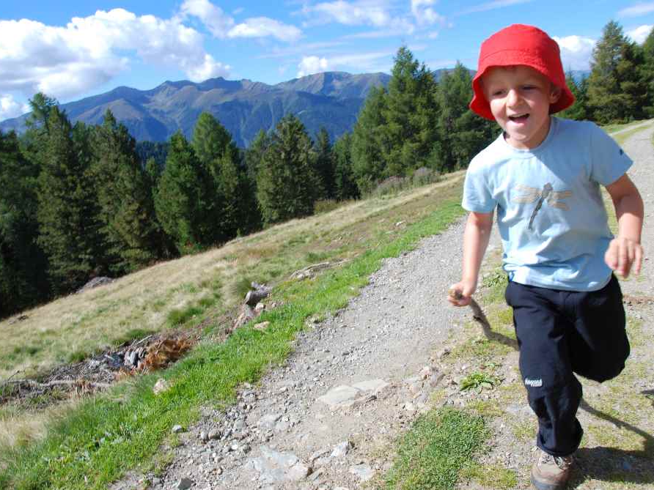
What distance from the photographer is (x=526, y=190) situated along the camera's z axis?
7.65 ft

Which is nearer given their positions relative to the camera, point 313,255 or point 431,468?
point 431,468

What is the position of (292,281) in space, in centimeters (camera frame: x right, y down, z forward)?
(-72, 78, 998)

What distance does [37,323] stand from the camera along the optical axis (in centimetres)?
1977

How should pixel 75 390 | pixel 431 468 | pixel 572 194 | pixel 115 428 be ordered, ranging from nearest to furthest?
pixel 572 194 → pixel 431 468 → pixel 115 428 → pixel 75 390

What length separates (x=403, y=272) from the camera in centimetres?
789

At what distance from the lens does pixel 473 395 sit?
3514 millimetres

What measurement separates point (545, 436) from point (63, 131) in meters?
52.2

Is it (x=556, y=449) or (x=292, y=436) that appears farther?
(x=292, y=436)

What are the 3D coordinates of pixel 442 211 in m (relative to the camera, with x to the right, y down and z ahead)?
(3.30, -0.97, 13.41)

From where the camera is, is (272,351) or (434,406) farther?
(272,351)

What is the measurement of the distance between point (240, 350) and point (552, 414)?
4.10 meters

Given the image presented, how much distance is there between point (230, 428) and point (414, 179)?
96.2 feet

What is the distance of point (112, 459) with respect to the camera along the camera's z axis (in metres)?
3.76

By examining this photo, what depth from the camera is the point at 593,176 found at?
2209mm

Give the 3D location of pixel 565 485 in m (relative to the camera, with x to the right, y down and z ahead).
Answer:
(1.25, 1.26, 2.44)

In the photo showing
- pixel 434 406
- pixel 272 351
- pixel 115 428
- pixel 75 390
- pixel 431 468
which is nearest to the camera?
pixel 431 468

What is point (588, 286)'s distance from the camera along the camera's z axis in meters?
2.27

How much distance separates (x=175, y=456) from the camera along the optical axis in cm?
371

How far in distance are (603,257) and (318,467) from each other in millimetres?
2235

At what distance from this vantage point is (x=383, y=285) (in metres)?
7.41

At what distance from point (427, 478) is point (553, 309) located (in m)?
1.25

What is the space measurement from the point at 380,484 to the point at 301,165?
2104 inches
